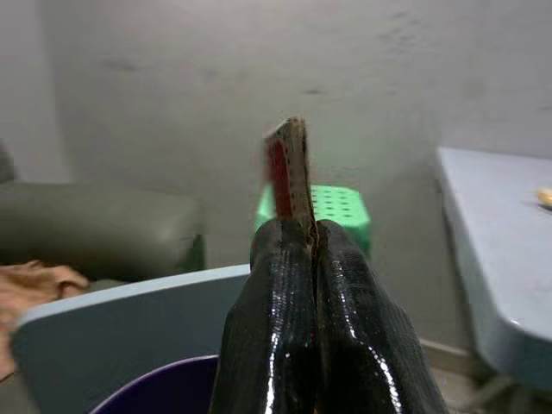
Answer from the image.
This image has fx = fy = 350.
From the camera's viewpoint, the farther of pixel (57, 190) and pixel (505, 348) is pixel (57, 190).
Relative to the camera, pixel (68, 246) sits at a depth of 80.6 cm.
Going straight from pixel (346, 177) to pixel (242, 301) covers 97.8 cm.
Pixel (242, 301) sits 6.7 cm from the camera.
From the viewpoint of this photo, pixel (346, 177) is 101.8 cm away.
